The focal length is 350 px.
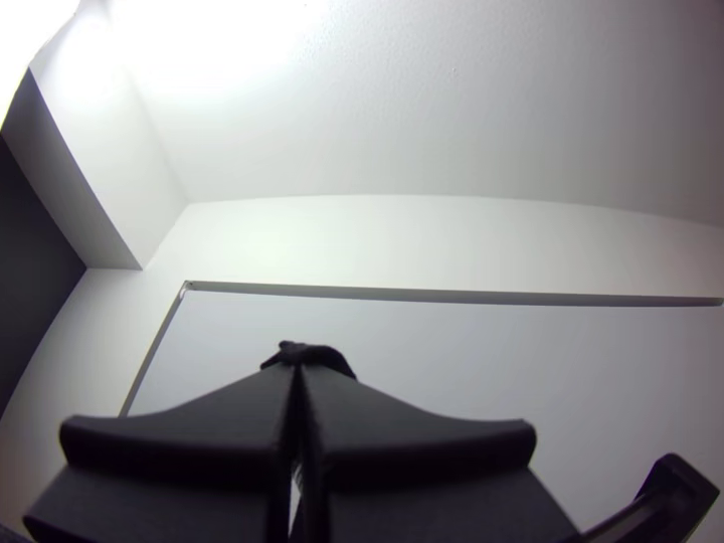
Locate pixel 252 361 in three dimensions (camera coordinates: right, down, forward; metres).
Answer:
(-0.242, 0.205, 0.738)

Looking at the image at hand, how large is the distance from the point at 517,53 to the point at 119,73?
1162 mm

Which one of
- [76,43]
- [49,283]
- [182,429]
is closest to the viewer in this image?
[182,429]

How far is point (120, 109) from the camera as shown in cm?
80.2

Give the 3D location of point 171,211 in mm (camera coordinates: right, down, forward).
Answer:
(-684, -225, 1113)

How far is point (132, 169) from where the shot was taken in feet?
2.955

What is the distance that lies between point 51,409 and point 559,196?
170.4 centimetres

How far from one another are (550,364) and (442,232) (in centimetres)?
46.4

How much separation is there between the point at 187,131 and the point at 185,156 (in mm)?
106

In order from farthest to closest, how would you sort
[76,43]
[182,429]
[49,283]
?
[49,283]
[76,43]
[182,429]

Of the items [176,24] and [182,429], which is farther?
[176,24]

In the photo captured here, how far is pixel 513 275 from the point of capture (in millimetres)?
846

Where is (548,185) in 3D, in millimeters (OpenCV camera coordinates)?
(605, -267, 970)

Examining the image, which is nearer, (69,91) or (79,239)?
(69,91)

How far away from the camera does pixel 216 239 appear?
1042 millimetres

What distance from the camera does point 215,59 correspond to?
787mm

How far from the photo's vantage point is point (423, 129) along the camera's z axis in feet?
2.994

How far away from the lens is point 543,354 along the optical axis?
695 mm

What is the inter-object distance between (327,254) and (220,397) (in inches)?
34.99

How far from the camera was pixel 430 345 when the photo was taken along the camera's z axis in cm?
74.0

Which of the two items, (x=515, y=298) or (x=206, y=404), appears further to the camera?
(x=515, y=298)

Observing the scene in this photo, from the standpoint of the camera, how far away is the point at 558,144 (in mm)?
867

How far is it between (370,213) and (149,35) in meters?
0.887
